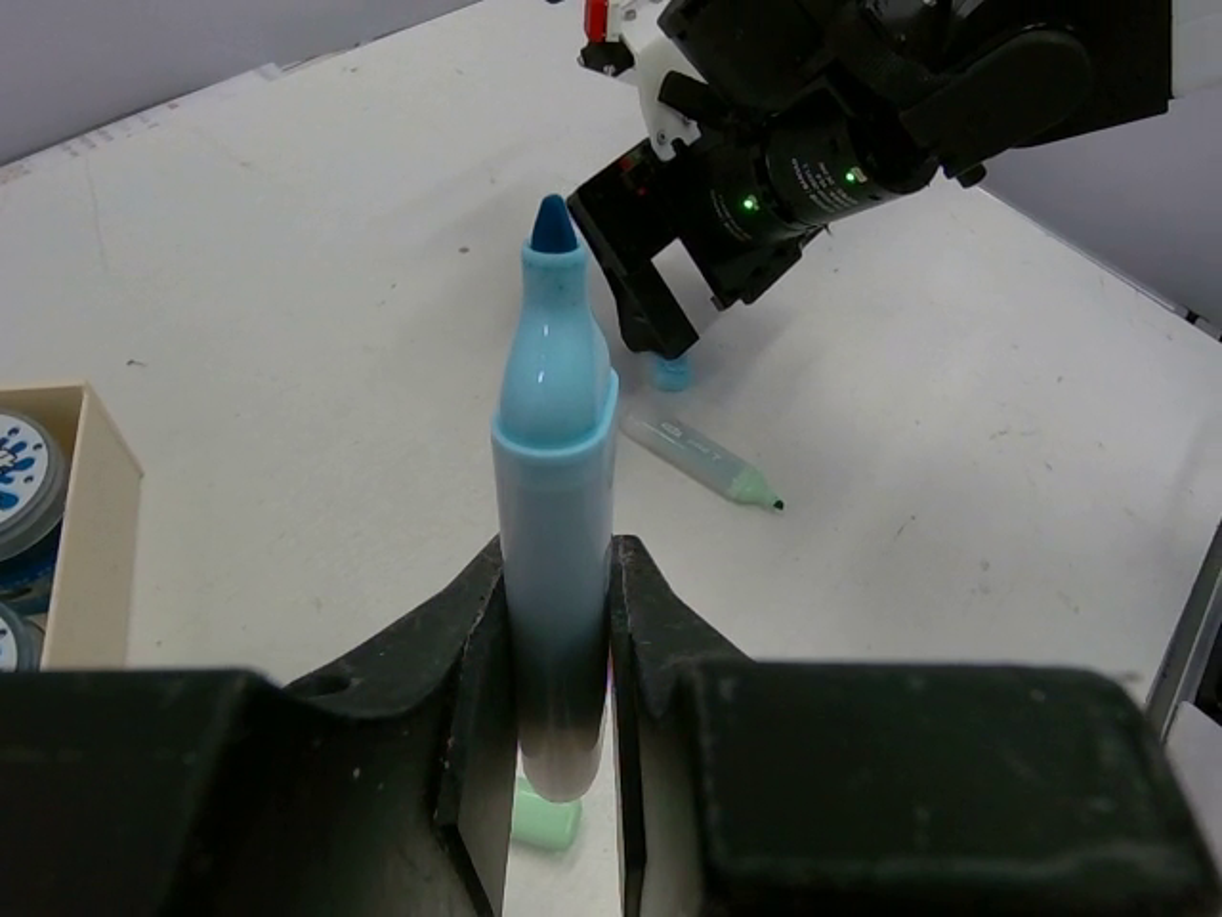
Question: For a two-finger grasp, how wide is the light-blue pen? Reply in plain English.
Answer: Looks like 1.5 cm.

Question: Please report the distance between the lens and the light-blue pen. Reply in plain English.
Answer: 8.5 cm from the camera.

